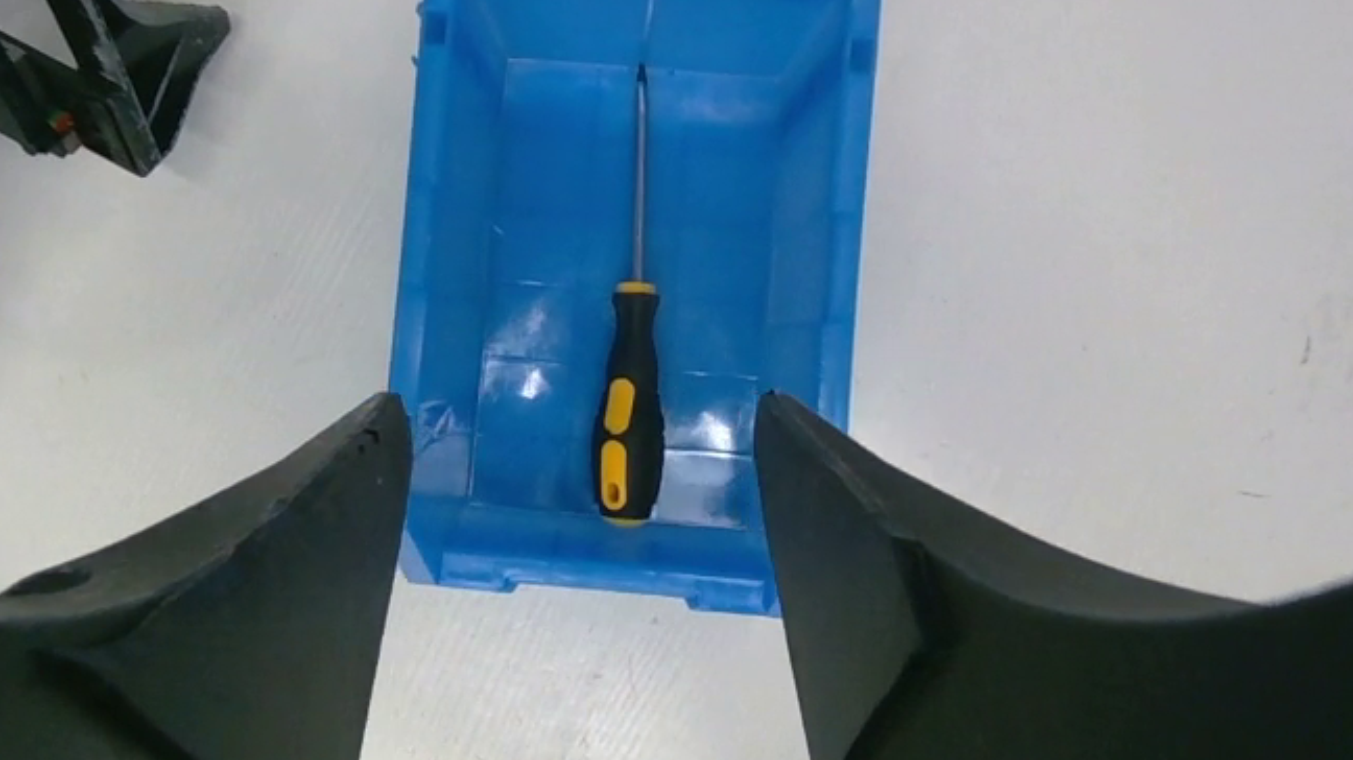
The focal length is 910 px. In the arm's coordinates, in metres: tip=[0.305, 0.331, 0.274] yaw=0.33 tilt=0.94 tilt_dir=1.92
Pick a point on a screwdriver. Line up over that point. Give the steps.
Screwdriver: pixel (631, 418)
Where the gripper would land: (610, 370)
Offset right in the picture ≈ 0.008 m
Offset up in the picture ≈ -0.019 m
Picture right, in the arm's axes = (cos(yaw), sin(yaw)) = (cos(0.33), sin(0.33)) = (0.946, 0.324)
Picture up, in the arm's axes = (-sin(yaw), cos(yaw)) = (-0.324, 0.946)
Move = offset right * picture right + offset up * picture up = 0.008 * (0.946, 0.324) + (-0.019) * (-0.324, 0.946) = (0.014, -0.015) m
Target = tip + move = (0.305, 0.331) + (0.014, -0.015) = (0.319, 0.316) m
Distance to move = sqrt(0.014^2 + (-0.015)^2) = 0.021 m
Already lined up (within 0.02 m)? 0.021 >= 0.02, so no
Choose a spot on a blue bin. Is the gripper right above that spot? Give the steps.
Blue bin: pixel (556, 7)
Where the gripper would land: (610, 370)
Offset right in the picture ≈ -0.019 m
Offset up in the picture ≈ 0.139 m
Picture right, in the arm's axes = (cos(yaw), sin(yaw)) = (cos(0.33), sin(0.33)) = (0.946, 0.324)
Picture up, in the arm's axes = (-sin(yaw), cos(yaw)) = (-0.324, 0.946)
Move = offset right * picture right + offset up * picture up = -0.019 * (0.946, 0.324) + 0.139 * (-0.324, 0.946) = (-0.063, 0.125) m
Target = tip + move = (0.305, 0.331) + (-0.063, 0.125) = (0.242, 0.456) m
Distance to move = sqrt((-0.063)^2 + 0.125^2) = 0.140 m
Lined up (within 0.02 m)? 0.140 >= 0.02, so no
